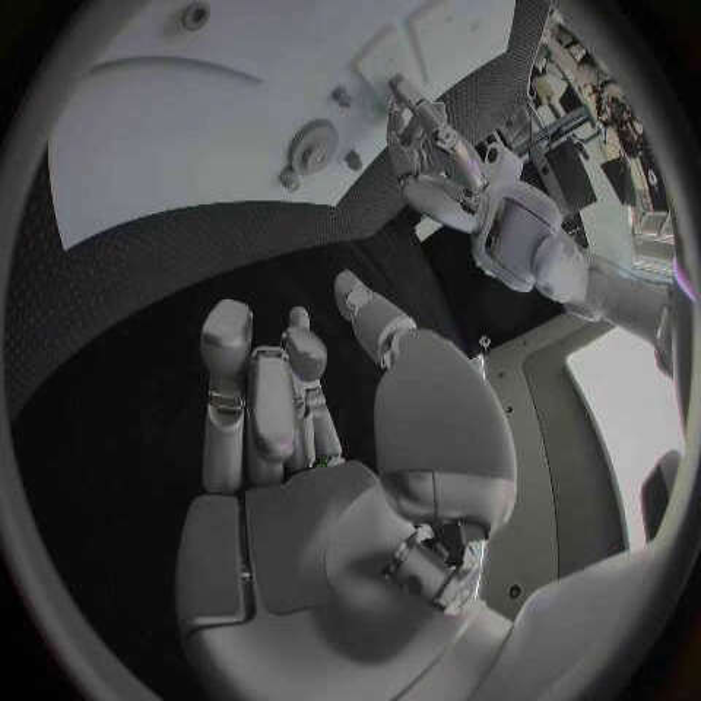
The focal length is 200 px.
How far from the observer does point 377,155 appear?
272mm

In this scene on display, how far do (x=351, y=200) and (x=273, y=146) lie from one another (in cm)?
26.0

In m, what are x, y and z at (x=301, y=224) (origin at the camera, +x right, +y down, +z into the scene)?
(-0.081, -0.187, 0.333)

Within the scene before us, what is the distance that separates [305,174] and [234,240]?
126mm

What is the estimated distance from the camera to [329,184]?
27.3cm

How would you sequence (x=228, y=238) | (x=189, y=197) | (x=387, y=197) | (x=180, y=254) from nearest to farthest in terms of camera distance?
(x=189, y=197), (x=180, y=254), (x=228, y=238), (x=387, y=197)

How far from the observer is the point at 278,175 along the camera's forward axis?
0.188 m

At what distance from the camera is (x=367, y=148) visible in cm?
23.6

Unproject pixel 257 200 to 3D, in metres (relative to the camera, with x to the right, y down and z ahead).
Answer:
(-0.109, -0.148, 0.204)

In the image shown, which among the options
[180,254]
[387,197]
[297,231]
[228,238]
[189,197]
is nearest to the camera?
[189,197]

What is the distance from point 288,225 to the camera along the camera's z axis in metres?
0.306

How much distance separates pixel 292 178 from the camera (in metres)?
0.187

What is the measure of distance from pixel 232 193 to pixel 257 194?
0.036 m

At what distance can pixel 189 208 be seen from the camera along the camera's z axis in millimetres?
135

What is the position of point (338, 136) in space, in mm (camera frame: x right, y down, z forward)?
(-8, -189, 169)

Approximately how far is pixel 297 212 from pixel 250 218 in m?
0.092

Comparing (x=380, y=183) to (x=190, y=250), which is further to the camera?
(x=380, y=183)

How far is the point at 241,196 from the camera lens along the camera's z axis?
17.5 cm

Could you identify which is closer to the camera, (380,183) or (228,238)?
(228,238)

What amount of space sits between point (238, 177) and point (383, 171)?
0.987ft

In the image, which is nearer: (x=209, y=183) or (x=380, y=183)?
(x=209, y=183)

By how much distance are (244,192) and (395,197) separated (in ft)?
1.588

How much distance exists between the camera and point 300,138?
15.0 cm
